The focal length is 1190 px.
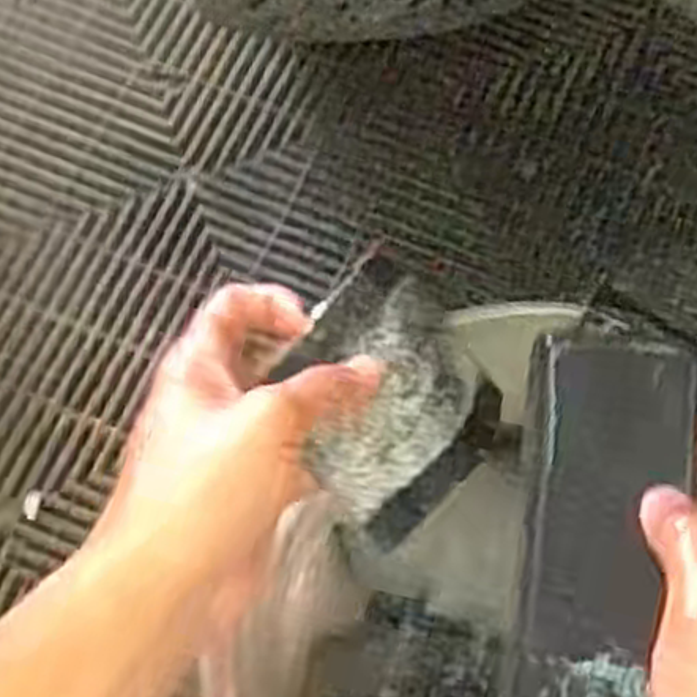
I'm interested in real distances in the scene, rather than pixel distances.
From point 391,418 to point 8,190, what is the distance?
54.7 centimetres

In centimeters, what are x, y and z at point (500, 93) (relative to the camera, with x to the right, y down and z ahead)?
(12.2, -20.5, 94.2)

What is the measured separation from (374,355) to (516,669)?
29.7cm

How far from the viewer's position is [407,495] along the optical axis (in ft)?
1.63

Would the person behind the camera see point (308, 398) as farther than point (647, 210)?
No

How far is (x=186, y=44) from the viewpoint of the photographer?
0.97 m

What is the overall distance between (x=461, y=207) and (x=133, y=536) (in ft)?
1.92

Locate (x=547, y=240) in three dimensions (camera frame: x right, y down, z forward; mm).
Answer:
(156, -85, 924)

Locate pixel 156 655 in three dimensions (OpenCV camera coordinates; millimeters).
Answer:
(-62, 100, 408)

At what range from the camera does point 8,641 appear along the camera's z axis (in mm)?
380

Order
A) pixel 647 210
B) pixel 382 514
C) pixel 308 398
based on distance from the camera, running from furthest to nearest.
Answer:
pixel 647 210 → pixel 382 514 → pixel 308 398

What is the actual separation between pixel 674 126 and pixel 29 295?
51.2cm

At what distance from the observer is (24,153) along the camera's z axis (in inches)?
37.29

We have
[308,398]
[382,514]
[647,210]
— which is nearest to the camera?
[308,398]

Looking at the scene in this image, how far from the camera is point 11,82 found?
3.184ft

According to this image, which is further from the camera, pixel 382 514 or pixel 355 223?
pixel 355 223

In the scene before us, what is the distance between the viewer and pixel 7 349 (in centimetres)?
90.0

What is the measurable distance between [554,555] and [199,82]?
1.574 ft

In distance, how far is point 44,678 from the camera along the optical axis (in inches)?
14.99

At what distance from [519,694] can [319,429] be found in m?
0.30

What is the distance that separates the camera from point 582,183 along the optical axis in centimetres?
92.6

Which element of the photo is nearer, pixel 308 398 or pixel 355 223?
pixel 308 398

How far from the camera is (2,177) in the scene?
94.1 centimetres
